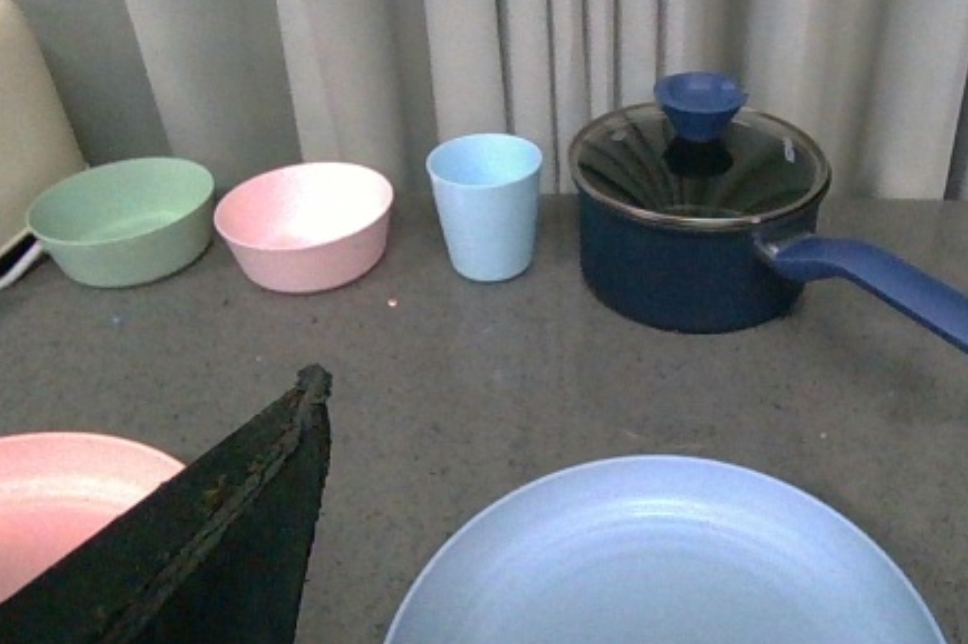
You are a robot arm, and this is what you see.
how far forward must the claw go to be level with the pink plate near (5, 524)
approx. 0.202 metres
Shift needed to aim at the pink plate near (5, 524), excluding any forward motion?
left 0.292 metres / down 0.260 metres
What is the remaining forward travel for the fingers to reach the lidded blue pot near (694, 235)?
approx. 0.363 metres
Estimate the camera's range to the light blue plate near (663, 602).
approx. 0.382 metres
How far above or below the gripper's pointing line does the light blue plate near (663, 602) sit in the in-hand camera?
down 0.268 metres
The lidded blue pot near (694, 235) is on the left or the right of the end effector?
right
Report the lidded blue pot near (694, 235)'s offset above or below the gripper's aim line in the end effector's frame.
down 0.200 metres
